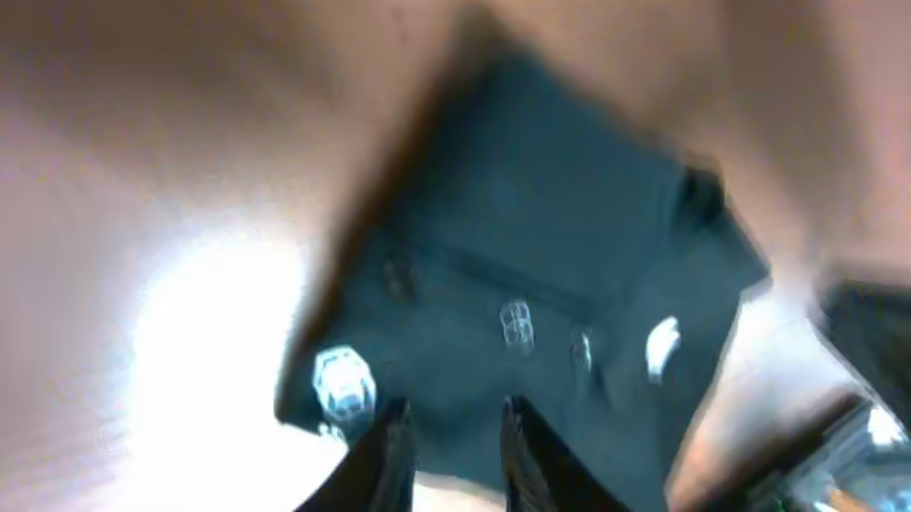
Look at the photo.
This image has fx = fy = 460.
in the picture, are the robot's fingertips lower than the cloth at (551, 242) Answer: yes
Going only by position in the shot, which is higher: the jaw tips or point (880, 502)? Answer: the jaw tips
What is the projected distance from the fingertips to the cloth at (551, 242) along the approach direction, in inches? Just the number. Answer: 4.7
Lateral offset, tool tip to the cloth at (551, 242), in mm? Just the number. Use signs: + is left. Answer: -42
